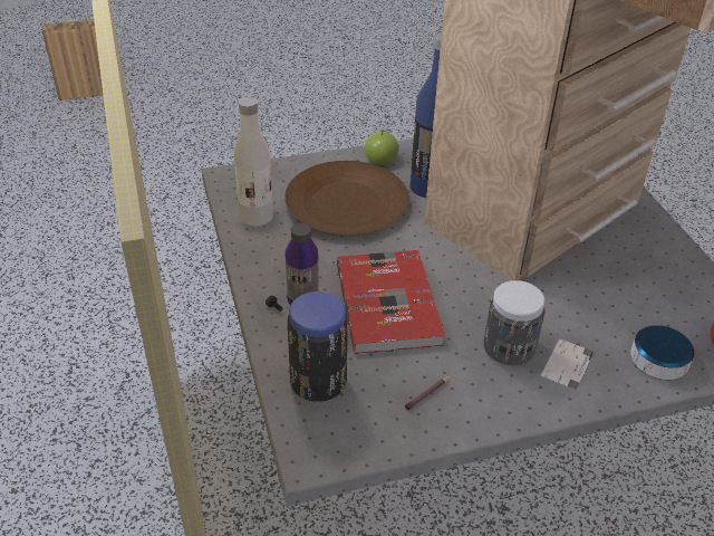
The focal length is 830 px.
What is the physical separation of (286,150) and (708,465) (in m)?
1.58

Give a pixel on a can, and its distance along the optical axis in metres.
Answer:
(662, 352), 1.209 metres

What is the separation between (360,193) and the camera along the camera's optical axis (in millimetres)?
1537

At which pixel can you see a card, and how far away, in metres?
[567,364], 1.233 metres

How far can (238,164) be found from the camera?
4.565 feet

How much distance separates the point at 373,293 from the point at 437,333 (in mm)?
129

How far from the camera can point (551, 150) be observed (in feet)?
3.93

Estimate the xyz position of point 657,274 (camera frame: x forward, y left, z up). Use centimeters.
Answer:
(139.1, -50.3, -1.0)

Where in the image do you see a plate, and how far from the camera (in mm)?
(347, 197), 1529 mm

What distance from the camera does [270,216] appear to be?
4.831 feet

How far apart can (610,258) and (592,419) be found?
1.184 ft

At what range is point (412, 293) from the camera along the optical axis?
131.2 cm

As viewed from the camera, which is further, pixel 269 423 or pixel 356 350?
pixel 356 350

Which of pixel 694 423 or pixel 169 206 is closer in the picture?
pixel 694 423

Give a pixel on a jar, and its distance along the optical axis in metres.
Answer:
[317, 346], 1.091 metres

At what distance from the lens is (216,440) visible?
1851mm

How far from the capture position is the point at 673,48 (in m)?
1.29

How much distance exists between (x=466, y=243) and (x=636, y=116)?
339mm

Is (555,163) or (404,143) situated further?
(404,143)

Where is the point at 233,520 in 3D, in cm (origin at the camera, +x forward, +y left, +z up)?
(170.1, 25.2, -51.7)

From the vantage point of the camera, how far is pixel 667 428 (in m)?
1.90
